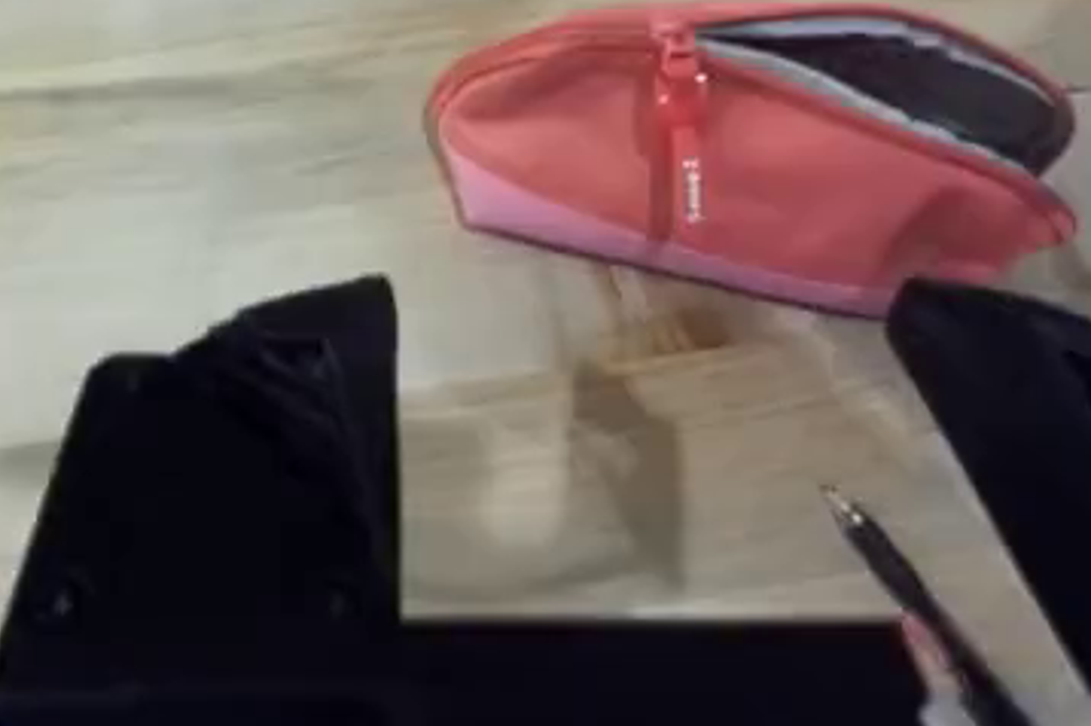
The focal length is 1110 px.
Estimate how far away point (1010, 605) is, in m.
0.43
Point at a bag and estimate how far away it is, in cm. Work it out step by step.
Location: (790, 154)
Endpoints: (436, 147), (1045, 165)
Span in pixels = √((1045 - 436)² + (165 - 147)²) = 609 px
True span ≈ 22.4 cm
Distance = focal length × true span / span in pixels = 1110 × 22.4 / 609 = 40.8 cm
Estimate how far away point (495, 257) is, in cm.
44.1
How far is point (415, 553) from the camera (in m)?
0.41
